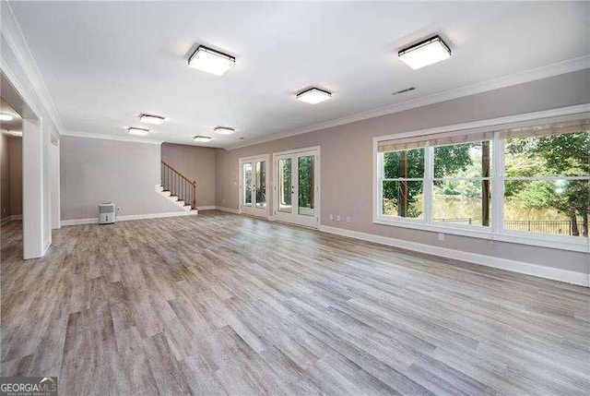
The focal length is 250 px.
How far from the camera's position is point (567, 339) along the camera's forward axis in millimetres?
2092

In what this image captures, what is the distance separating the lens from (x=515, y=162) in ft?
12.3

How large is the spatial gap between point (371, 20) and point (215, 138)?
698 cm

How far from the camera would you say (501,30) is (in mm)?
2559

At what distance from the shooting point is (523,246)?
362cm

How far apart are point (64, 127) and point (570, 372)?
1008 cm

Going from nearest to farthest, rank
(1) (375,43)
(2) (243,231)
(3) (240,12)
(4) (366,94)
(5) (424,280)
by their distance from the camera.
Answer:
1. (3) (240,12)
2. (1) (375,43)
3. (5) (424,280)
4. (4) (366,94)
5. (2) (243,231)

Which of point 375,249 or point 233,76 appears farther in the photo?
point 375,249

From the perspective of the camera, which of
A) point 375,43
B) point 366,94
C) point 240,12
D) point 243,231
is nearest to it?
point 240,12

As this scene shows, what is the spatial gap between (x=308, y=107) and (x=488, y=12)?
3.21 metres

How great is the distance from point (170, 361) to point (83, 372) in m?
0.53

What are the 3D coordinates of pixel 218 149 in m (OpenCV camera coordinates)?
(-3.49, -2.21, 11.52)

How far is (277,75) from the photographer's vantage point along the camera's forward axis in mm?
3578

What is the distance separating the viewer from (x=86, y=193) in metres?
7.70

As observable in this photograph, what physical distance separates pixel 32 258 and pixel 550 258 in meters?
7.74

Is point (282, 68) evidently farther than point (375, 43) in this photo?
Yes

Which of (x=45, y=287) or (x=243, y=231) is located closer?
(x=45, y=287)

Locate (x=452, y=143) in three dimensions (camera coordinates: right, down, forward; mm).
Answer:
(2654, -919, 4293)

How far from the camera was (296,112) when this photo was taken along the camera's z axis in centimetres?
548

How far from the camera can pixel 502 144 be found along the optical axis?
151 inches

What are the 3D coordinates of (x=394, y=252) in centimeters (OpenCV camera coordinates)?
(181, 99, 464)

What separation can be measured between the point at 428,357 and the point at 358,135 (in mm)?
4666

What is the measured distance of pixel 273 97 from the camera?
4504 millimetres
